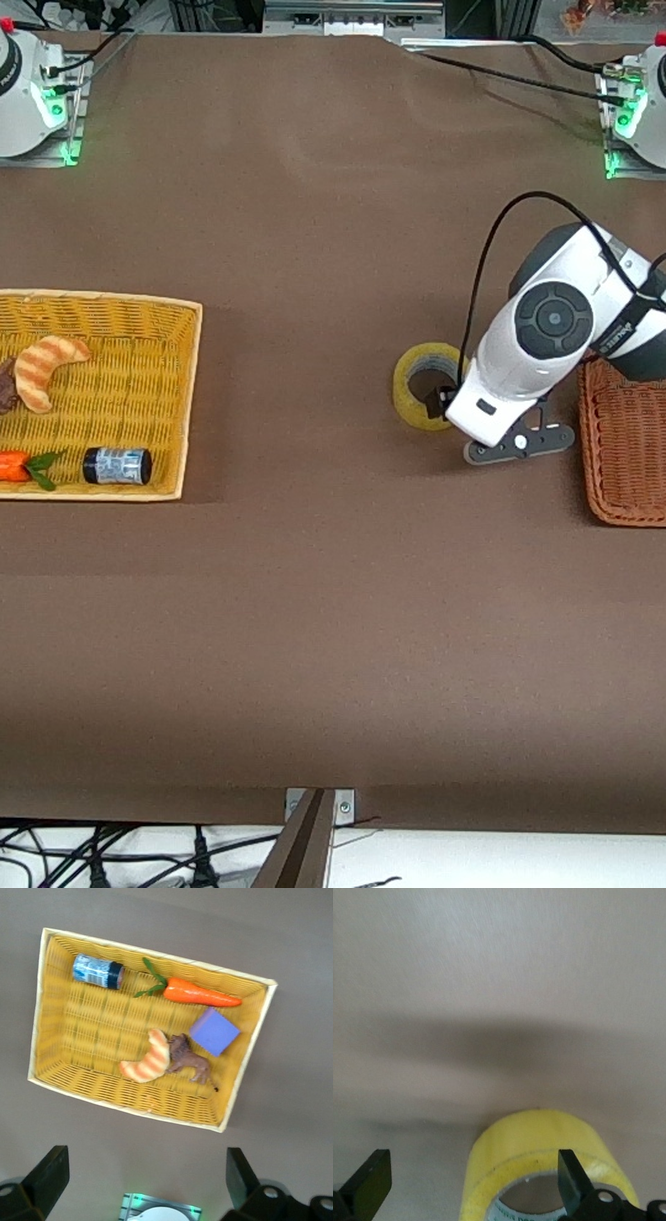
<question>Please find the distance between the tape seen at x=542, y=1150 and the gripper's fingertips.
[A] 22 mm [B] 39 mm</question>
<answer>B</answer>
